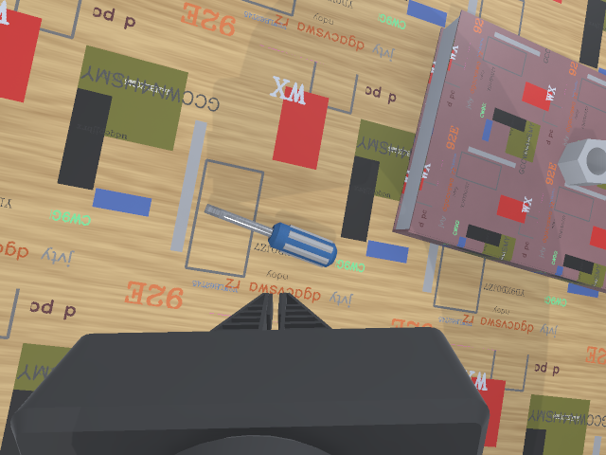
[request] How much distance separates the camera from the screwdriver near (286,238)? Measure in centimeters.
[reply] 25.4 cm
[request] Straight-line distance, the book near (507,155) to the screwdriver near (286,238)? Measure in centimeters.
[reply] 17.7 cm
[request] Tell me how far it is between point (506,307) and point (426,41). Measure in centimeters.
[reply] 22.3 cm
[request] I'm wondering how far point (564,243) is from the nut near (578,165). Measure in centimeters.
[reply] 6.0 cm
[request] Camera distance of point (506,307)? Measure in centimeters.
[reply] 31.6 cm
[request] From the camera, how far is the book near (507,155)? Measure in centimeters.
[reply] 28.7 cm
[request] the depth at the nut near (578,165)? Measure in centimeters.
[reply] 28.3 cm
